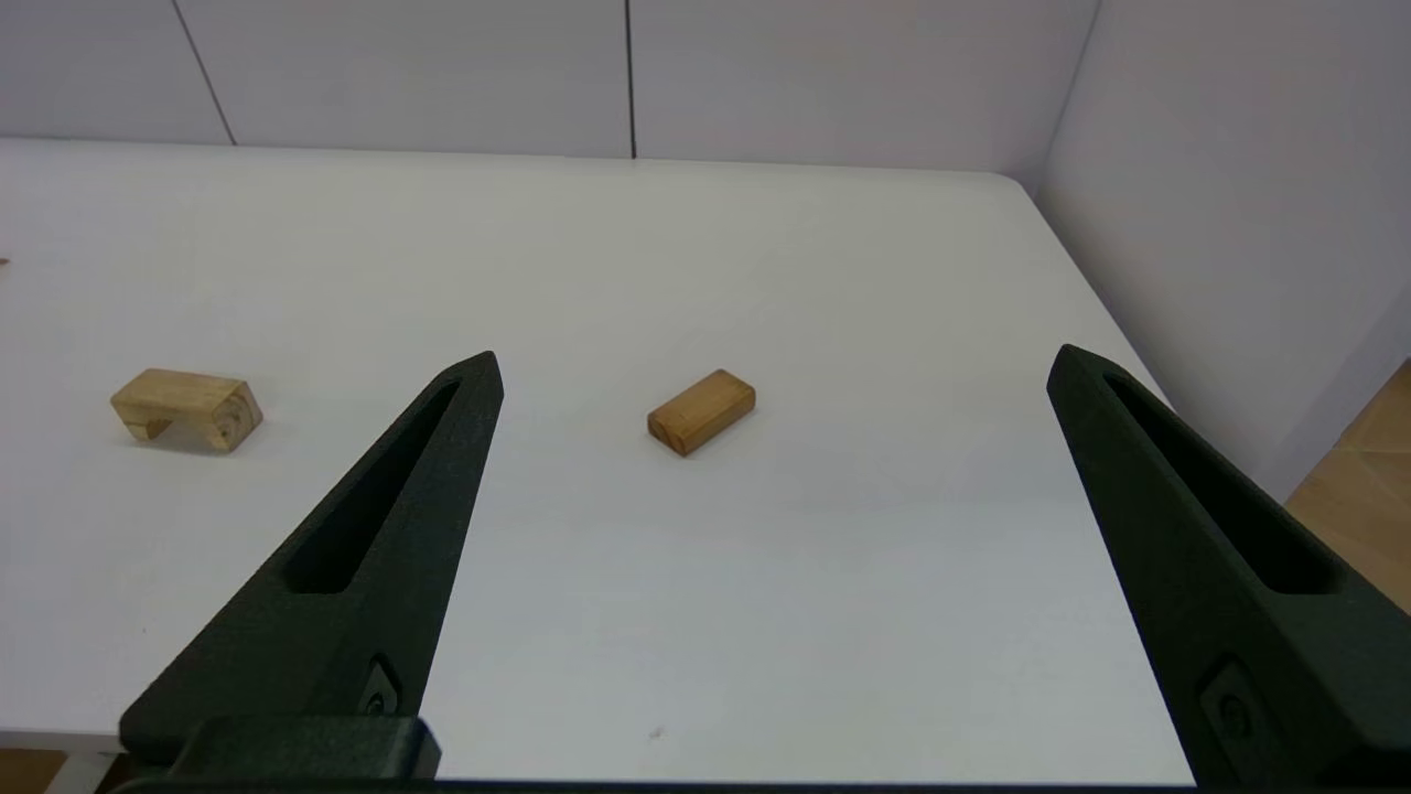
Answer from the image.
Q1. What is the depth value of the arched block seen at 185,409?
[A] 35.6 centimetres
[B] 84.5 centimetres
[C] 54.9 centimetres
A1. [A]

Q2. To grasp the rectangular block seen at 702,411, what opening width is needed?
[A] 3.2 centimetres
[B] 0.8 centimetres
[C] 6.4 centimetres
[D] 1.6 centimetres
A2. [A]

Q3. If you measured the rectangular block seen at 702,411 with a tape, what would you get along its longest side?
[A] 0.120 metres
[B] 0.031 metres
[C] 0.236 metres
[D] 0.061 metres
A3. [D]

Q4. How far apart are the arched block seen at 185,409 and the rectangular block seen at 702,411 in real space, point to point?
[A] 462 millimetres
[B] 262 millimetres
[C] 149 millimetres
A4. [B]

